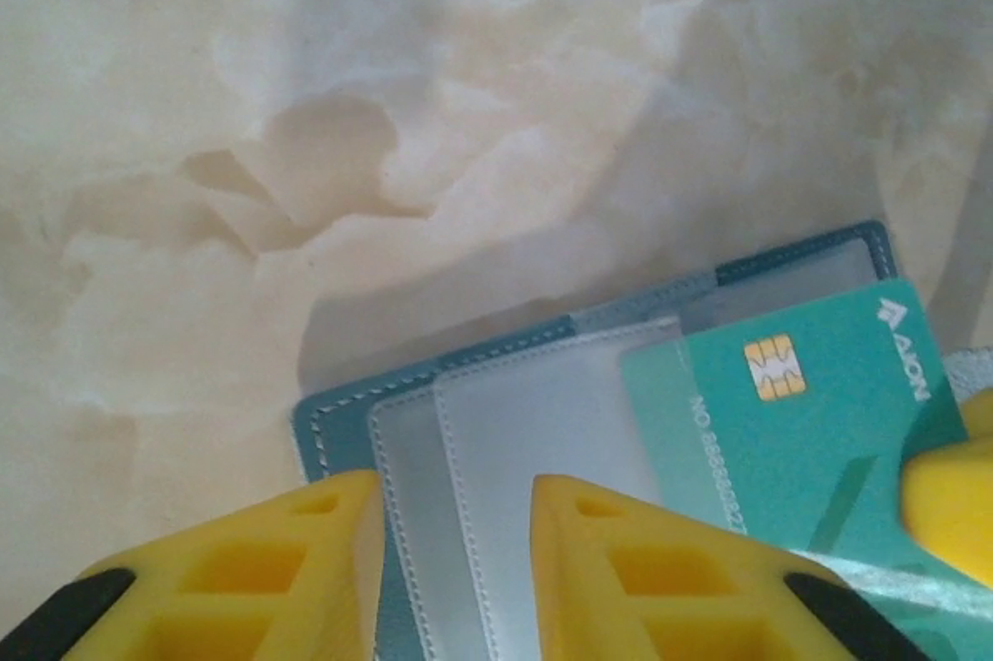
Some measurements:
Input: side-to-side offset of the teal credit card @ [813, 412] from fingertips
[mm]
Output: 66 mm right.
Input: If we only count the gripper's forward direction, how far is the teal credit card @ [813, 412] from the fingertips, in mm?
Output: 28 mm.
